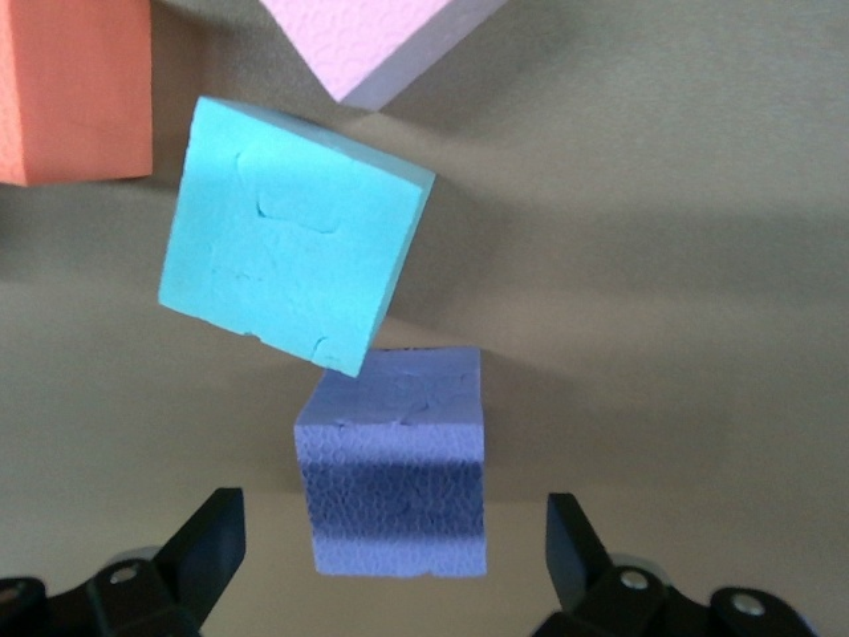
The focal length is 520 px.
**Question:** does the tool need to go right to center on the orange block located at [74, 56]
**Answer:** No.

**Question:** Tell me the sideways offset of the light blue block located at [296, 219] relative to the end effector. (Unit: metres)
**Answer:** 0.025 metres left.

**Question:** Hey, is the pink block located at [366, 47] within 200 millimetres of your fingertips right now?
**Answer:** Yes.

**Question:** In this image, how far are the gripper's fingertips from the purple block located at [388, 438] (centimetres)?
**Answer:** ~3.0 centimetres.

